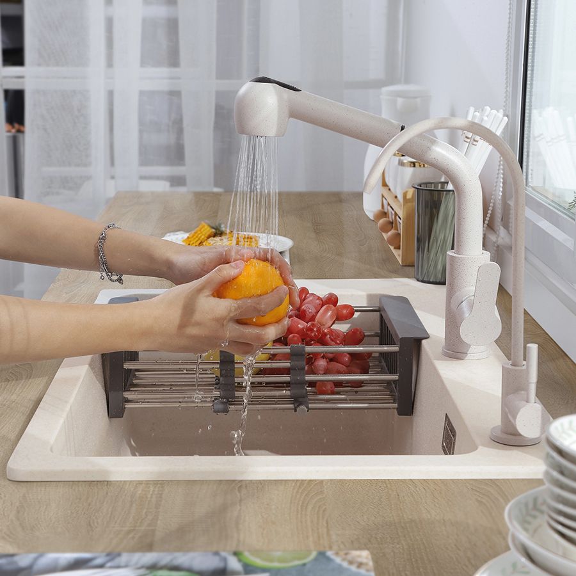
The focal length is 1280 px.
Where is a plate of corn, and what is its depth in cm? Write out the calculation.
Location: (229, 239)
Opposite edges: (165, 235), (293, 244)
Apparent span = √((293 - 165)² + (244 - 235)²) = 128 px
Actual span ≈ 22.4 cm
Depth = focal length × actual span / apparent span = 1280 × 22.4 / 128 = 224.0 cm
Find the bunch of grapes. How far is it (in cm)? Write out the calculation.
Location: (323, 335)
Opposite edges: (299, 290), (351, 386)
Apparent span = √((351 - 299)² + (386 - 290)²) = 109 px
Actual span ≈ 15.8 cm
Depth = focal length × actual span / apparent span = 1280 × 15.8 / 109 = 185.5 cm
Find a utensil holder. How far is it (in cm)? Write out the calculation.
Location: (434, 230)
Opposite edges: (430, 283), (435, 182)
Apparent span = √((435 - 430)² + (283 - 182)²) = 101 px
Actual span ≈ 15.9 cm
Depth = focal length × actual span / apparent span = 1280 × 15.9 / 101 = 201.5 cm
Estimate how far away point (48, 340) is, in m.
1.507
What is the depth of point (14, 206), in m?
1.789
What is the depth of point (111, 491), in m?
1.430
